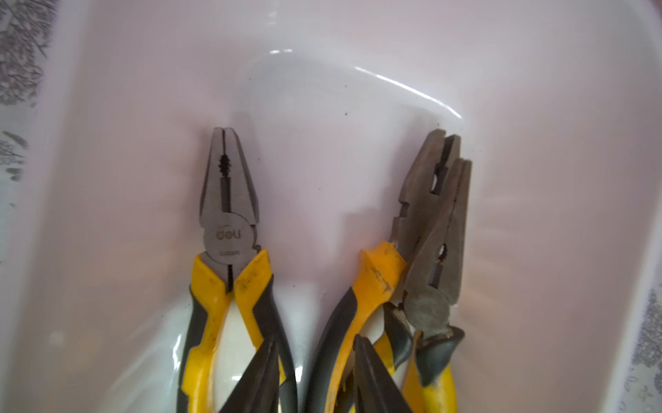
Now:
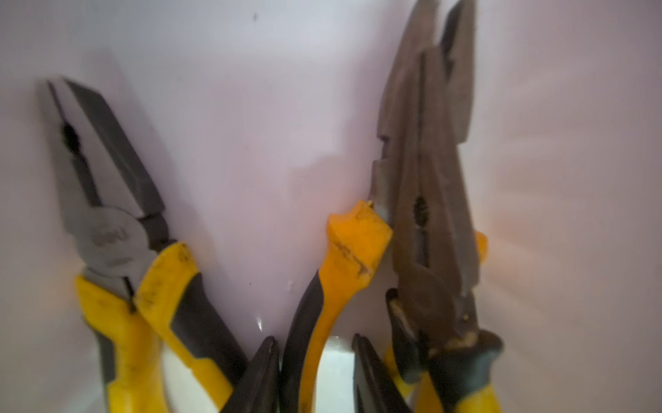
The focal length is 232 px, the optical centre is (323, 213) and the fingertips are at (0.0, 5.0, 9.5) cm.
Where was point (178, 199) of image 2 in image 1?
[264, 216]
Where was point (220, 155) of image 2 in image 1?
[300, 191]
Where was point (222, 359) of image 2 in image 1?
[274, 342]
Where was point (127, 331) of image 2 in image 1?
[219, 306]
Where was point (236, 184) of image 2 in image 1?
[305, 214]
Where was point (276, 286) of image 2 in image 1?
[312, 293]
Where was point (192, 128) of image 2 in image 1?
[287, 170]
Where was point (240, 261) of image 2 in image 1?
[293, 268]
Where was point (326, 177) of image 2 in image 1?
[364, 221]
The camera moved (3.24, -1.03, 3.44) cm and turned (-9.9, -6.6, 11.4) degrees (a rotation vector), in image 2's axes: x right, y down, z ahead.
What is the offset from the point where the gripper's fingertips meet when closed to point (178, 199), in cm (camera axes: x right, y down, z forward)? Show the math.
Match in image 1: (264, 216)
Lens distortion: small
Corrected for the turn = (264, 216) rotated by (9.9, 6.6, -11.4) degrees = (289, 185)
Shift in x = 289 - 178 = 111 px
Pixels from centre = 289 - 323 = -34 px
Depth = (focal length * move right - pixels from centre * move ahead) / shift = (232 * 3.24 - (-34) * 3.44) / 111 = (751.68 - (-116.96)) / 111 = 868.64 / 111 = 7.8 cm
Right of the camera = (x - centre x) * depth / focal length = (178 - 323) * 7.8 / 232 = -4.9 cm
Down from the camera = (y - centre y) * depth / focal length = (199 - 213) * 7.8 / 232 = -0.5 cm
From the fingertips = (right, down, depth) - fingertips = (-4.9, -0.5, 7.8) - (0.0, 5.0, 9.5) = (-4.9, -5.5, -1.7) cm
Between the fingers? no
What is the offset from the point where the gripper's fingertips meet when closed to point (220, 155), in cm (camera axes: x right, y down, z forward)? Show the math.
Match in image 1: (300, 191)
Lens distortion: small
Corrected for the turn = (300, 191) rotated by (9.9, 6.6, -11.4) degrees = (318, 152)
Shift in x = 318 - 220 = 98 px
Pixels from centre = 318 - 323 = -5 px
Depth = (focal length * move right - pixels from centre * move ahead) / shift = (232 * 3.24 - (-5) * 3.44) / 98 = (751.68 - (-17.2)) / 98 = 768.88 / 98 = 7.8 cm
Right of the camera = (x - centre x) * depth / focal length = (220 - 323) * 7.8 / 232 = -3.5 cm
Down from the camera = (y - centre y) * depth / focal length = (155 - 213) * 7.8 / 232 = -1.9 cm
From the fingertips = (right, down, depth) - fingertips = (-3.5, -1.9, 7.8) - (0.0, 5.0, 9.5) = (-3.5, -6.9, -1.7) cm
Between the fingers? no
